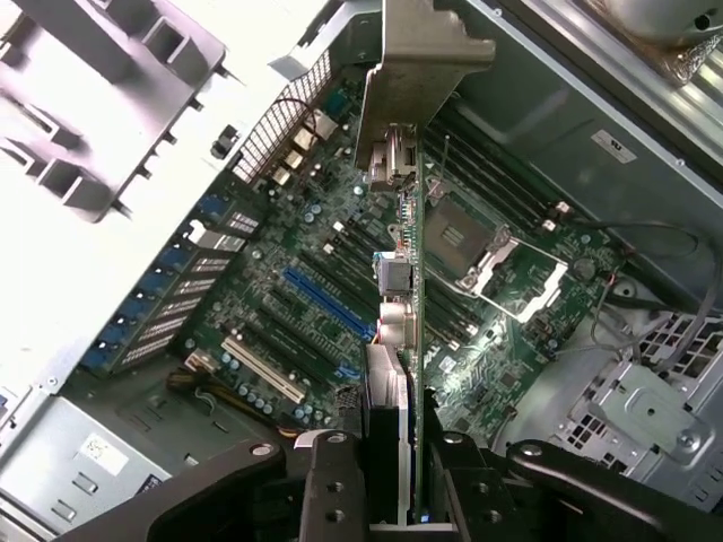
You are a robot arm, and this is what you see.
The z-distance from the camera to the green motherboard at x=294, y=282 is 394 millimetres.
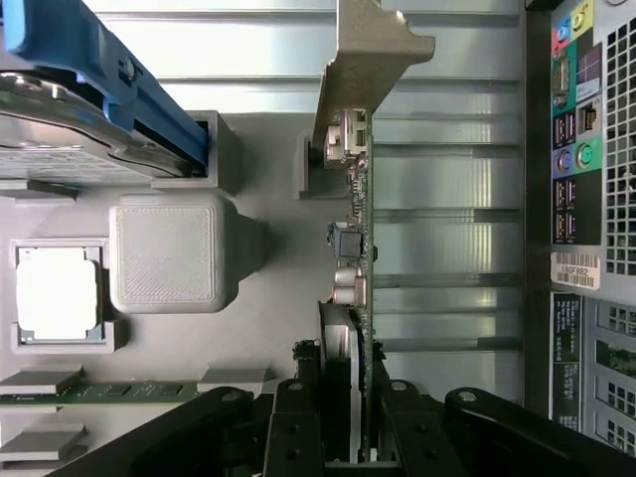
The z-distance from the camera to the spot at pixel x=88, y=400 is 206 millimetres.
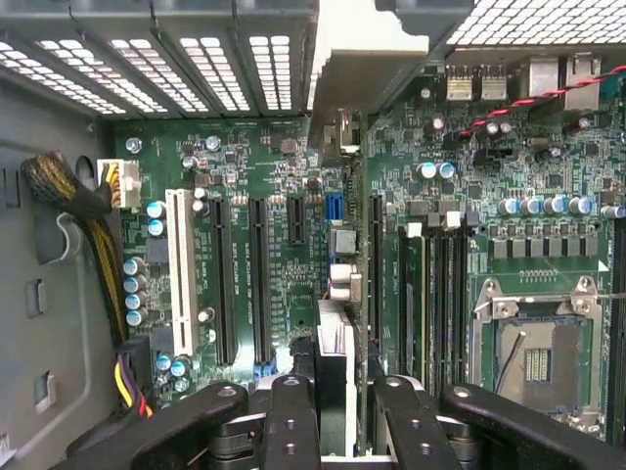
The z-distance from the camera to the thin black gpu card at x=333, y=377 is 116 millimetres.
